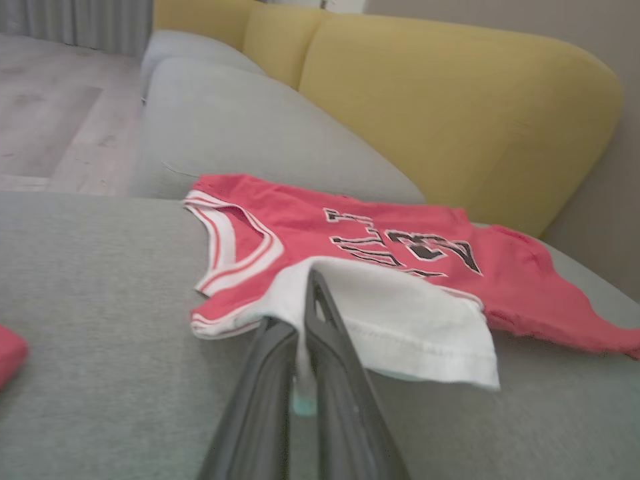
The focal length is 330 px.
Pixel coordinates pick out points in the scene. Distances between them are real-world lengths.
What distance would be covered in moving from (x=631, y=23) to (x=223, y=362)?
1.04m

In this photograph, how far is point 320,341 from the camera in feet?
0.25

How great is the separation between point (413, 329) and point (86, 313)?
0.17 meters

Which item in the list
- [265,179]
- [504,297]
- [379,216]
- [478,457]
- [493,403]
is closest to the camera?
[478,457]

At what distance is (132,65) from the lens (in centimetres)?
245.8

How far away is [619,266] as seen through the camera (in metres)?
0.71

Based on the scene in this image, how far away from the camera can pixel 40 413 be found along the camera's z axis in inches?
4.81

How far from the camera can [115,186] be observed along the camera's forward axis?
0.97 m

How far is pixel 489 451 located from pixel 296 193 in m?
0.28

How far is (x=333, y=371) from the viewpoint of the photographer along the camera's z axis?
6.9 centimetres

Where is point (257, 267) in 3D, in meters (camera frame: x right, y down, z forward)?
(-0.044, 0.020, 0.229)

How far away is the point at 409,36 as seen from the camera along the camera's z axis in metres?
0.89

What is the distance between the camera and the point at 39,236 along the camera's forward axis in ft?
0.70

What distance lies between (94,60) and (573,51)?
9.446ft

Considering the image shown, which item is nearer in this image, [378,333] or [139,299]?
[378,333]

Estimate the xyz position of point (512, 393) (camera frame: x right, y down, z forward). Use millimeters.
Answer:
(127, 102, 215)

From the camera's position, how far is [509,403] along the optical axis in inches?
8.16

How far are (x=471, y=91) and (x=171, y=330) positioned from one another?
73.0 centimetres

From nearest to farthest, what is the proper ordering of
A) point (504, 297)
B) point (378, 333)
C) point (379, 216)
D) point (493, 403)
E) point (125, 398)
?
point (378, 333) → point (125, 398) → point (493, 403) → point (504, 297) → point (379, 216)

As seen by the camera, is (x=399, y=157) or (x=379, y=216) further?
(x=399, y=157)

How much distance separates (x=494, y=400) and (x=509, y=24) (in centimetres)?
112.2

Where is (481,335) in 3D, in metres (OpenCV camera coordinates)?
(0.069, 0.041, 0.141)

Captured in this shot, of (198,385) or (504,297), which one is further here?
(504,297)
